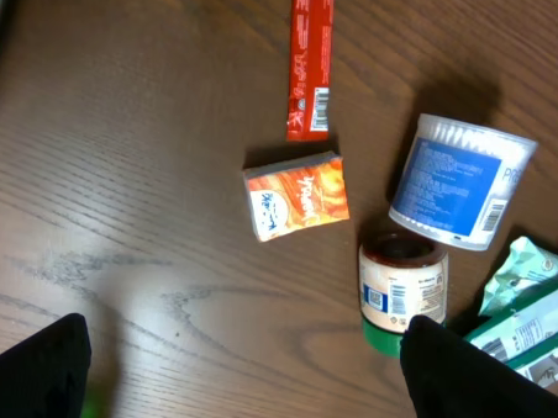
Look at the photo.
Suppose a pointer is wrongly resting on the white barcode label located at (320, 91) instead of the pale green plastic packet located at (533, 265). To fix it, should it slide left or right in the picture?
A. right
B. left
A. right
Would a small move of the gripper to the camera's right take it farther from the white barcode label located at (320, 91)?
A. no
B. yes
A. no
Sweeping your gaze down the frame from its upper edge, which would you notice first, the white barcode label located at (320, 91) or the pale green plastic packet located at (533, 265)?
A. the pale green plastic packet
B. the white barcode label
B. the white barcode label
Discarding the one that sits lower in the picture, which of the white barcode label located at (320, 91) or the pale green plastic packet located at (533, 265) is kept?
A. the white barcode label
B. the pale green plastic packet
A. the white barcode label
